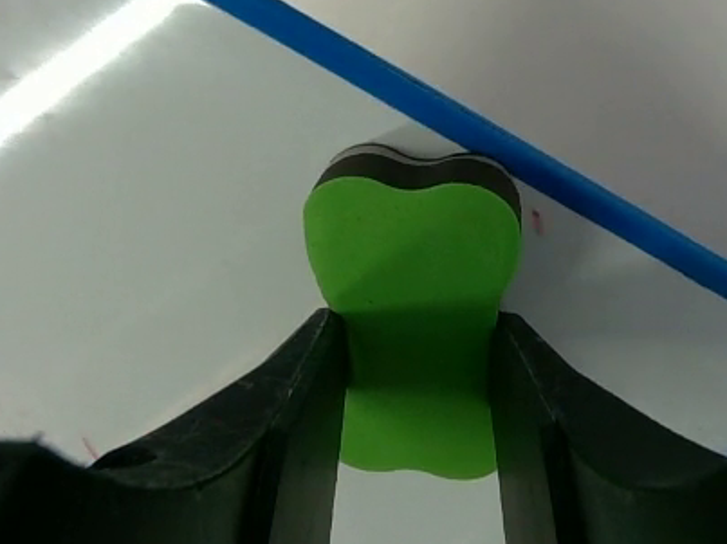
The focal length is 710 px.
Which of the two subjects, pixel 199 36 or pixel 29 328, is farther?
pixel 29 328

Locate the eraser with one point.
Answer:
(415,285)

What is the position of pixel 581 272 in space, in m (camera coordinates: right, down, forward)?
(0.045, 0.000, 0.143)

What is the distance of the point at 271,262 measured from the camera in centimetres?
16.0

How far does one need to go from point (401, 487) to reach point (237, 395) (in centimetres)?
10.4

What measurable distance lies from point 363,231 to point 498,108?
0.11 metres

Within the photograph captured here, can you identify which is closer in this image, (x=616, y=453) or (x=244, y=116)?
(x=616, y=453)

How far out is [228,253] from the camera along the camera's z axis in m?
0.16

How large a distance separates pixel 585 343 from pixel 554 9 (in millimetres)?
101

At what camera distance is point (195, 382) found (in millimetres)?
185

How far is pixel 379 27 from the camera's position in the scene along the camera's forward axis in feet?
0.81

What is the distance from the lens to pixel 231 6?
12.3 cm

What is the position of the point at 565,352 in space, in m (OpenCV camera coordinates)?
(0.045, 0.018, 0.156)

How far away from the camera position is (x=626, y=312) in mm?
146

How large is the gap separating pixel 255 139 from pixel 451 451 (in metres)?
0.08

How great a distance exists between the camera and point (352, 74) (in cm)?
12.5

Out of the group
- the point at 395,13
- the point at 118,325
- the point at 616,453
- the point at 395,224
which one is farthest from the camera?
the point at 395,13

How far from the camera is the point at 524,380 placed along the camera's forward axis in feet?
0.33
